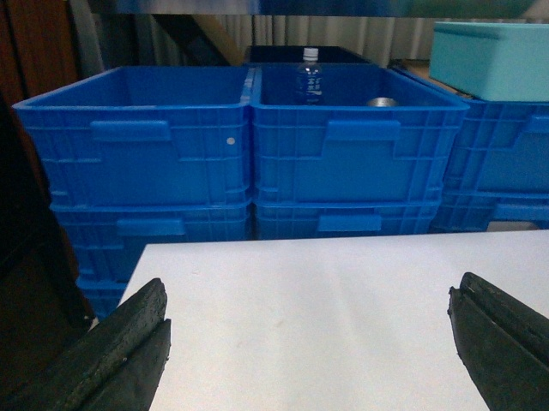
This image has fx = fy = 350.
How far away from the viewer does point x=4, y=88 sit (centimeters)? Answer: 79.6 cm.
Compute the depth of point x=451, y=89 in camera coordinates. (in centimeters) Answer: 60.7 cm.
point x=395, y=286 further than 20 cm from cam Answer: Yes.
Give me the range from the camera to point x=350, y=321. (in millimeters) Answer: 419 mm.
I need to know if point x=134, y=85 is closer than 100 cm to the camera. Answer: Yes.
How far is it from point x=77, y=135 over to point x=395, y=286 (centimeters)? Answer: 48.3 cm.
